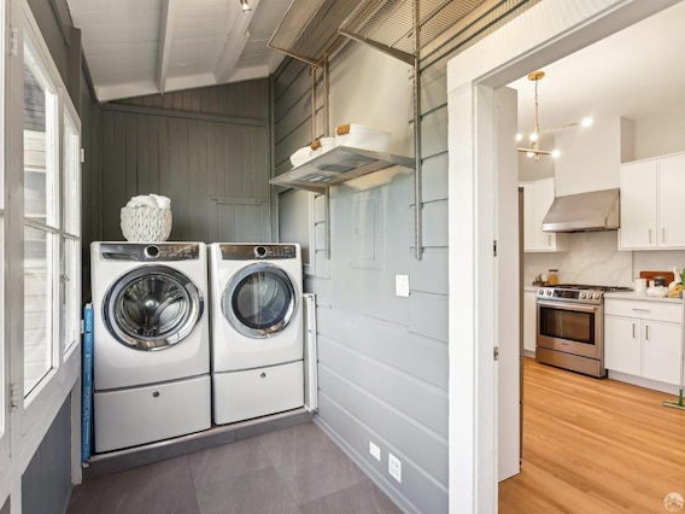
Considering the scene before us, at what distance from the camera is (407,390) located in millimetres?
1947

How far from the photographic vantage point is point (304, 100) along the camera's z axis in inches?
125

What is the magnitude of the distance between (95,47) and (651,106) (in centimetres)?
497

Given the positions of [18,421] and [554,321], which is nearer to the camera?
[18,421]

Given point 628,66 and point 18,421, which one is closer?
point 18,421

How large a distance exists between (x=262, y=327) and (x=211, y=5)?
2.16 metres

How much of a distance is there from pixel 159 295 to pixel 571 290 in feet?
13.2

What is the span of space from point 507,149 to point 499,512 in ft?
6.37

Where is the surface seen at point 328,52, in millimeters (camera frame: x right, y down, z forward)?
(-91, -1409, 2642)

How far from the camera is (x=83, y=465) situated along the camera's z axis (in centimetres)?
235

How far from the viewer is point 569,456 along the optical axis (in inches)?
94.6

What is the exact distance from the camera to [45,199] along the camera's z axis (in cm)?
169

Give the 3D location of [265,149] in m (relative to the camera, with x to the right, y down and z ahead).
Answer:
(-0.76, -1.08, 3.85)

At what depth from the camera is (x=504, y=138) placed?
6.95ft

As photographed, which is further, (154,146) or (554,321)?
(554,321)

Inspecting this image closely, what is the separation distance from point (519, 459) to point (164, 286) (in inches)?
99.8

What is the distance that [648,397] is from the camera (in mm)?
3362

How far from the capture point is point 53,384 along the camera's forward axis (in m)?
1.59

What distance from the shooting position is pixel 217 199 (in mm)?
3699

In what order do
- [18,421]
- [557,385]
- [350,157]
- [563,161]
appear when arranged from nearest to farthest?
1. [18,421]
2. [350,157]
3. [557,385]
4. [563,161]

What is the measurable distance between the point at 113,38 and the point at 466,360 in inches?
113

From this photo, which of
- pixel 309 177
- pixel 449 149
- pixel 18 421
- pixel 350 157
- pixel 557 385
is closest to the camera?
pixel 18 421

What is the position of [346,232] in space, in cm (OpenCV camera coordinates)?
(3, -17, 256)
